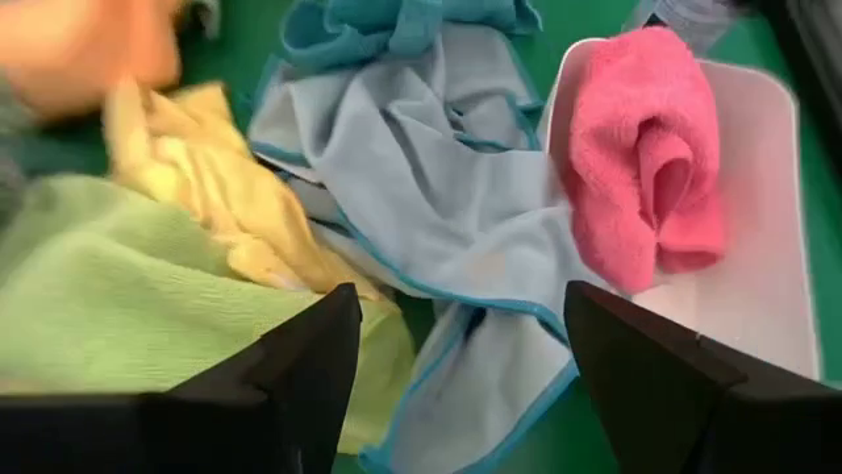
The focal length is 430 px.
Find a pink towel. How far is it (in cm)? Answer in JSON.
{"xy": [645, 152], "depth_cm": 22.3}
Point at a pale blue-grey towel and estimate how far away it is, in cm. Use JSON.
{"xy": [434, 224], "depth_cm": 27.4}
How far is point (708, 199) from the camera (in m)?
0.28
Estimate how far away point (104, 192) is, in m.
0.25
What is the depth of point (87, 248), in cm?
20.2
